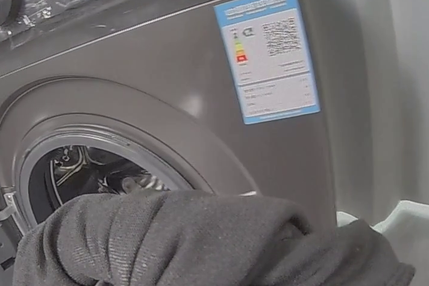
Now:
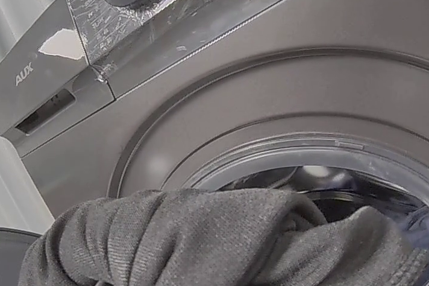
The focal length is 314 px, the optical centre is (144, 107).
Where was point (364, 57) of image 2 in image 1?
[130, 90]
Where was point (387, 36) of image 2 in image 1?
[144, 81]
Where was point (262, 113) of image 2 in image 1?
[74, 109]
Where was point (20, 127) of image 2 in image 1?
out of view
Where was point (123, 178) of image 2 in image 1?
out of view
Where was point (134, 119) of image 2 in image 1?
[1, 96]
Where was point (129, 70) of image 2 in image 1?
out of view
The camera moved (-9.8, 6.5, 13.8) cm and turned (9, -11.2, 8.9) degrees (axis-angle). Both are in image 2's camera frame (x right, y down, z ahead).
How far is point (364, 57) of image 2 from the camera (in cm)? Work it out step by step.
Same point in image 1: (130, 90)
Lens distortion: too large to triangulate
Depth ≈ 18.5 cm
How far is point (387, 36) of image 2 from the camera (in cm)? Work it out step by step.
Same point in image 1: (144, 81)
Lens distortion: too large to triangulate
Depth ≈ 17.2 cm
